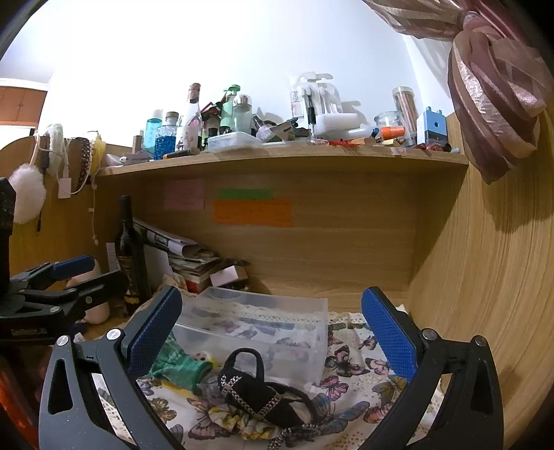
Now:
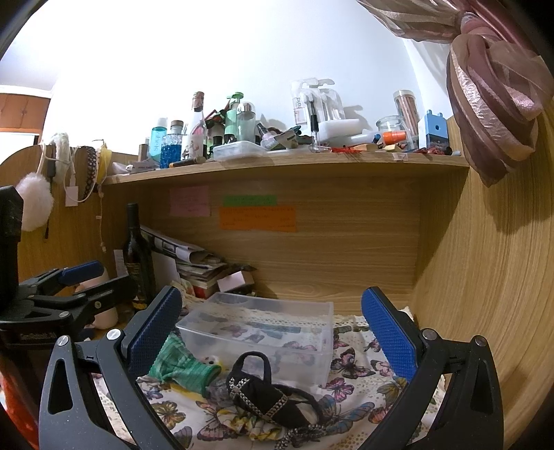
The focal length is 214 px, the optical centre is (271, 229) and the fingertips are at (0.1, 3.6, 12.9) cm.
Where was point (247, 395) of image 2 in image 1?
[239, 393]
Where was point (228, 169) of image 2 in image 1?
[222, 160]
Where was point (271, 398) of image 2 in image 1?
[264, 396]
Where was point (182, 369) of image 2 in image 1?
[173, 365]
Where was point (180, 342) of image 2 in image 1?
[170, 338]
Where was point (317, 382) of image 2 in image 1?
[311, 380]
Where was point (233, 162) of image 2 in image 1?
[227, 153]
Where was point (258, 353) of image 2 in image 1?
[251, 350]
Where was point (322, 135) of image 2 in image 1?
[319, 128]
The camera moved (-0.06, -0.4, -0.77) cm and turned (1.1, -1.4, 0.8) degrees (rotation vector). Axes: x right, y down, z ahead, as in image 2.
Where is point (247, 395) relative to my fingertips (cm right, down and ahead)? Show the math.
In image 1: (239, 393)
Lens distortion: too large to triangulate
Depth ~ 18.4 cm
Right of the camera ~ -2.7 cm
Down from the camera ~ 18.5 cm
Offset = (right, down, depth) - fingertips = (-2.7, 18.5, 18.4) - (0.1, 3.6, 12.9) = (-2.8, 14.9, 5.5) cm
Between the fingers? no
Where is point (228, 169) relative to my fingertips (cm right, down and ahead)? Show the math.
In image 1: (222, 160)
Lens distortion: small
With the camera's turn undone = (222, 160) rotated by (-1.1, 1.4, -0.8) degrees = (227, 166)
Disparity in y = 166 - 169 = -3 px, too small to triangulate
Depth ~ 32.0 cm
Right of the camera ~ -6.8 cm
Down from the camera ~ -9.4 cm
Offset = (right, down, depth) - fingertips = (-6.8, -9.4, 32.0) - (0.1, 3.6, 12.9) = (-6.9, -13.0, 19.1) cm
Between the fingers? no
